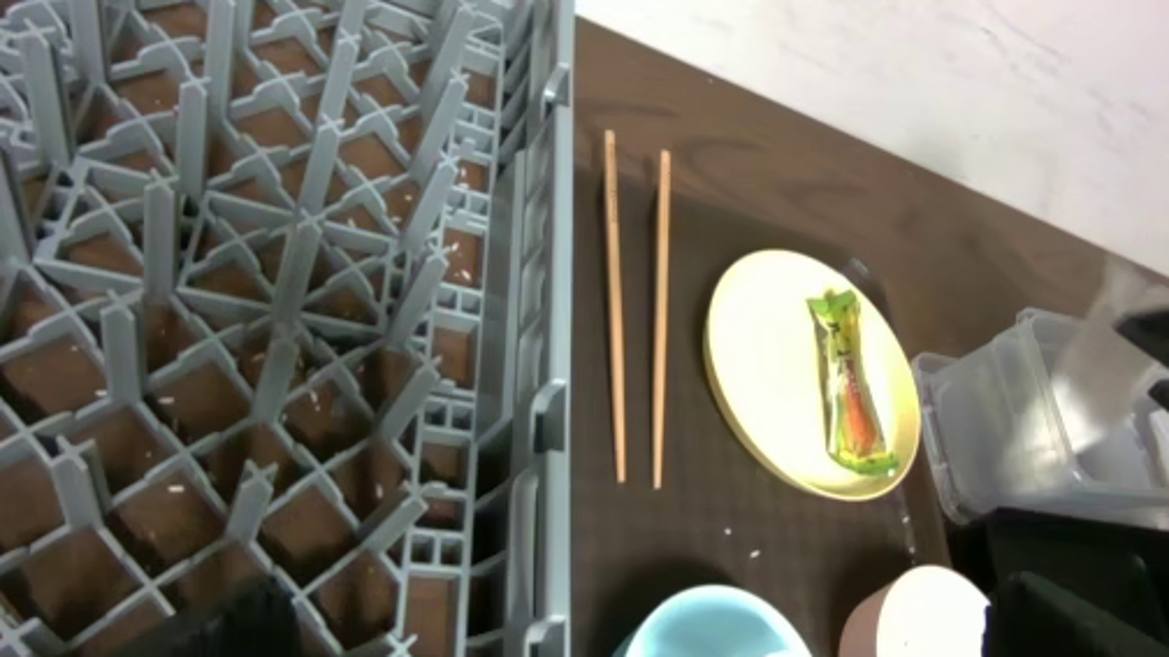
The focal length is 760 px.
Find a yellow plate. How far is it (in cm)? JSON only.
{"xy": [757, 333], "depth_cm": 52.1}
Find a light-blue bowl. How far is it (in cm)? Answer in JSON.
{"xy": [710, 627], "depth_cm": 37.8}
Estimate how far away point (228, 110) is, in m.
0.38
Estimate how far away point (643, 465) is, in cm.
43.4
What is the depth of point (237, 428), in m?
0.33
